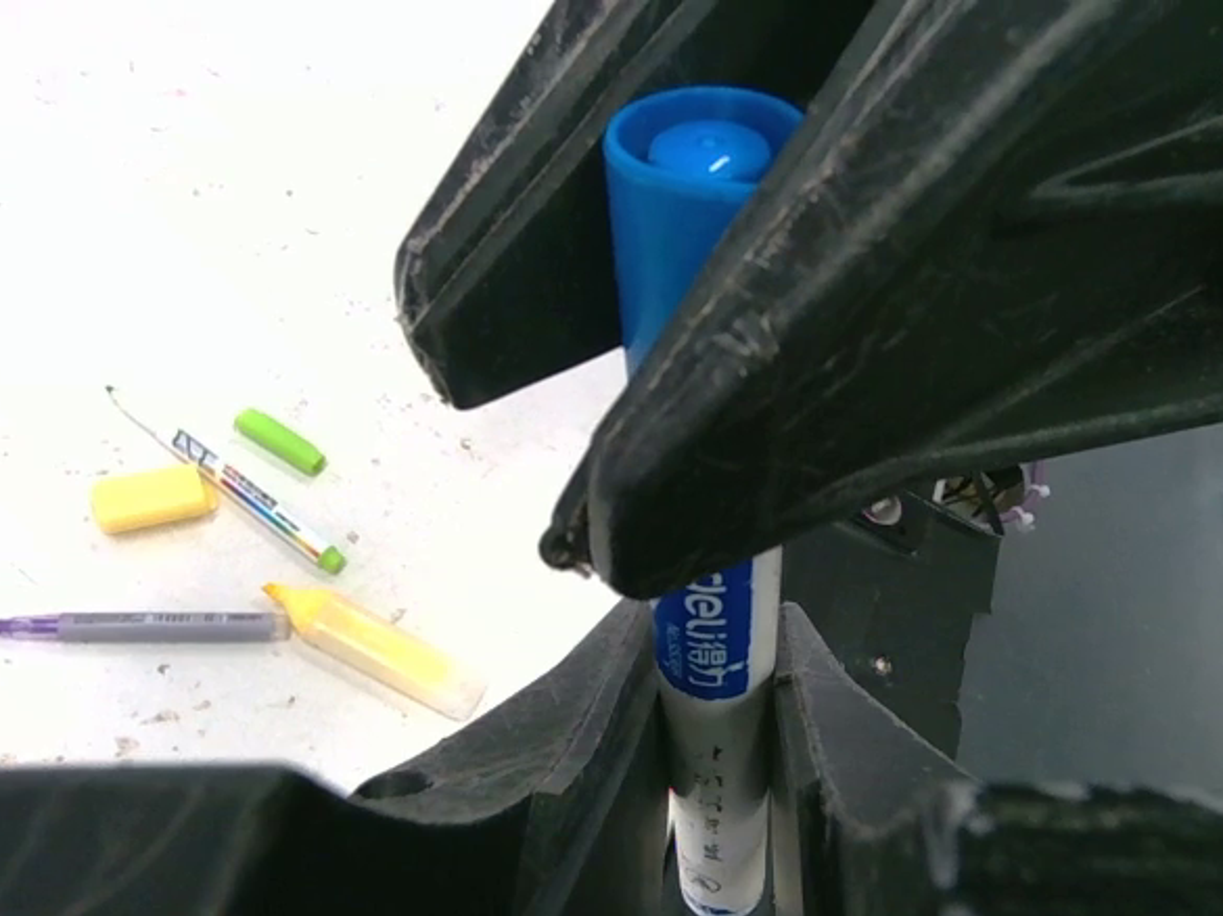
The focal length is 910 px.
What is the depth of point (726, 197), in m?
0.061
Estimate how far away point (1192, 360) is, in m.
0.085
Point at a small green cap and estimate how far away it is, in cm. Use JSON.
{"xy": [256, 423], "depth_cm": 42.3}
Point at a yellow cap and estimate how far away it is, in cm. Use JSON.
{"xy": [157, 496], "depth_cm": 38.1}
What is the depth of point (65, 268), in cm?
43.0
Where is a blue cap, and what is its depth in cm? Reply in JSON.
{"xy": [695, 141], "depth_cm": 6.7}
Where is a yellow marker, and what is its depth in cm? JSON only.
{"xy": [337, 626], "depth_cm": 39.1}
